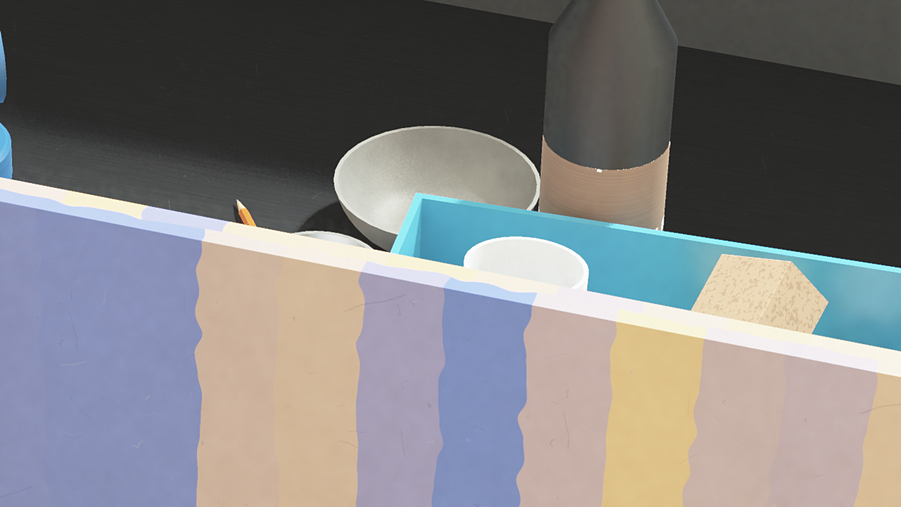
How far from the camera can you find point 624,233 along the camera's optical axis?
2532 millimetres

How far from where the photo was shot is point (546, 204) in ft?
8.44

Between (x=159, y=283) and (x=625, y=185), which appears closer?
(x=159, y=283)

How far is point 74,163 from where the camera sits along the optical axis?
2793 mm

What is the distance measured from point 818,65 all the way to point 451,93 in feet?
0.97

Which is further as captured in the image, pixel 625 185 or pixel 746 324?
pixel 625 185

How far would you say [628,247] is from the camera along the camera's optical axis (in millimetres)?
2538

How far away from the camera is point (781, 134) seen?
2.86 metres

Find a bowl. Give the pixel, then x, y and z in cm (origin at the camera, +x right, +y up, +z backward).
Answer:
(429, 168), at (-1.6, 6.3, -276.7)

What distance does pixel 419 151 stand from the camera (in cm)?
276.6

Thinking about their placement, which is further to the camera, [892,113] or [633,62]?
[892,113]

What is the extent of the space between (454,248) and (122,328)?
72.6 cm

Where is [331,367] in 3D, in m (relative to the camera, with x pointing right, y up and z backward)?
(-0.059, -0.057, -1.842)

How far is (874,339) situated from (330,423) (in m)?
0.76

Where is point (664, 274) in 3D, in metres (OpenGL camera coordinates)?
(0.147, -0.015, -2.544)

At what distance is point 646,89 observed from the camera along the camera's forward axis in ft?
8.19

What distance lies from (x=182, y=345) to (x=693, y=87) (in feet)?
3.66

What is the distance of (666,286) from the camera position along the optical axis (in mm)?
2549
